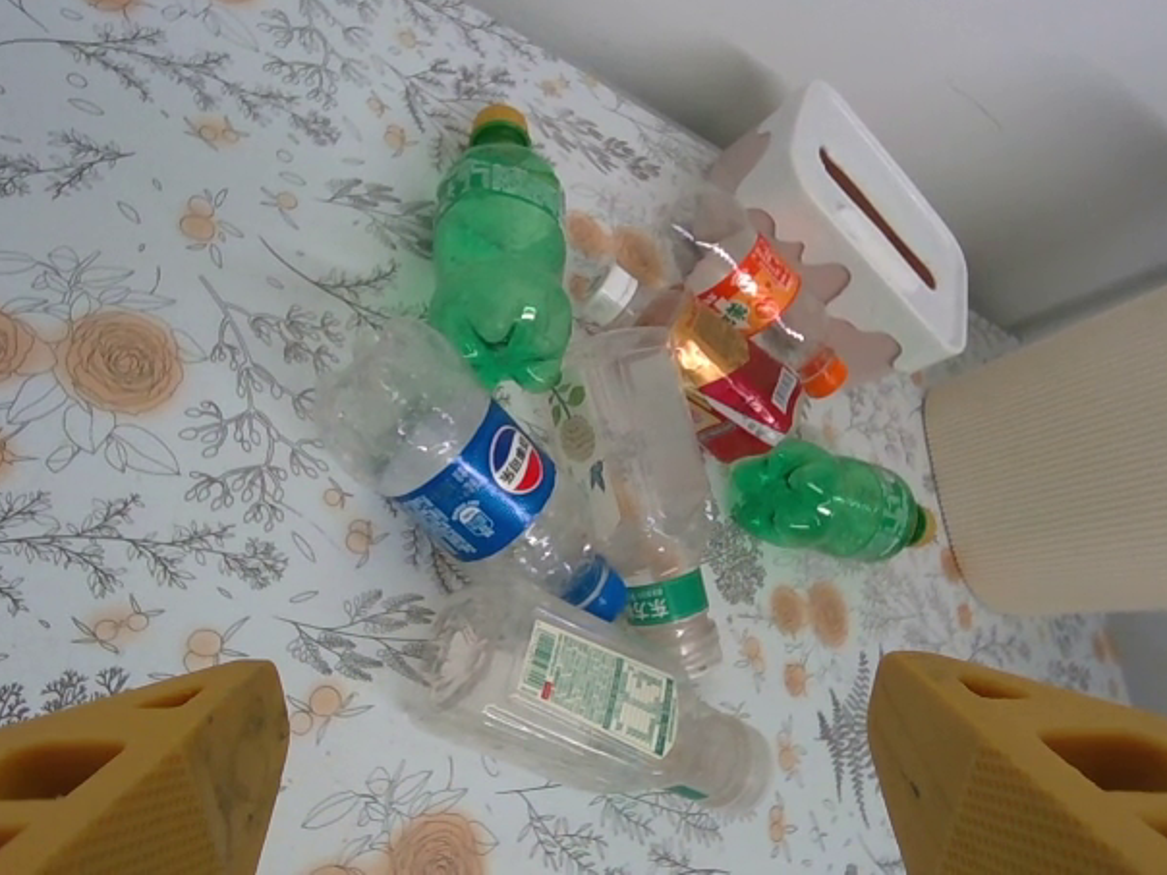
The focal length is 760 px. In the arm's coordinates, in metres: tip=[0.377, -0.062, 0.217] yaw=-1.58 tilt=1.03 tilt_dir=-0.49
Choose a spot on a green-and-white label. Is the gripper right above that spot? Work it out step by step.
Green-and-white label: at (588, 692)
Spot straight below the gripper: (192, 730)
Error right in the image ~ 0.121 m
Error up in the image ~ 0.013 m
Image right, in the arm's axes = (cos(yaw), sin(yaw)) = (cos(-1.58), sin(-1.58)) = (-0.009, -1.000)
Image up, in the arm's axes = (-sin(yaw), cos(yaw)) = (1.000, -0.009)
Move = error right * image right + error up * image up = 0.121 * (-0.009, -1.000) + 0.013 * (1.000, -0.009) = (0.012, -0.121) m
Goal = tip + move = (0.377, -0.062) + (0.012, -0.121) = (0.389, -0.183) m
Length of the move = sqrt(0.012**2 + (-0.121)**2) = 0.122 m
Lined up (within 0.02 m)? 0.122 >= 0.02, so no
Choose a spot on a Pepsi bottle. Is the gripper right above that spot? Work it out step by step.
Pepsi bottle: at (470, 474)
Spot straight below the gripper: (192, 730)
Error right in the image ~ 0.068 m
Error up in the image ~ 0.087 m
Image right, in the arm's axes = (cos(yaw), sin(yaw)) = (cos(-1.58), sin(-1.58)) = (-0.009, -1.000)
Image up, in the arm's axes = (-sin(yaw), cos(yaw)) = (1.000, -0.009)
Move = error right * image right + error up * image up = 0.068 * (-0.009, -1.000) + 0.087 * (1.000, -0.009) = (0.086, -0.069) m
Goal = tip + move = (0.377, -0.062) + (0.086, -0.069) = (0.463, -0.131) m
Length of the move = sqrt(0.086**2 + (-0.069)**2) = 0.110 m
Lined up (within 0.02 m)? 0.110 >= 0.02, so no
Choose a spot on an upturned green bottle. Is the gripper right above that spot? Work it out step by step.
Upturned green bottle: at (499, 257)
Spot straight below the gripper: (192, 730)
Error right in the image ~ 0.076 m
Error up in the image ~ 0.184 m
Image right, in the arm's axes = (cos(yaw), sin(yaw)) = (cos(-1.58), sin(-1.58)) = (-0.009, -1.000)
Image up, in the arm's axes = (-sin(yaw), cos(yaw)) = (1.000, -0.009)
Move = error right * image right + error up * image up = 0.076 * (-0.009, -1.000) + 0.184 * (1.000, -0.009) = (0.183, -0.078) m
Goal = tip + move = (0.377, -0.062) + (0.183, -0.078) = (0.560, -0.140) m
Length of the move = sqrt(0.183**2 + (-0.078)**2) = 0.199 m
Lined up (within 0.02 m)? 0.199 >= 0.02, so no
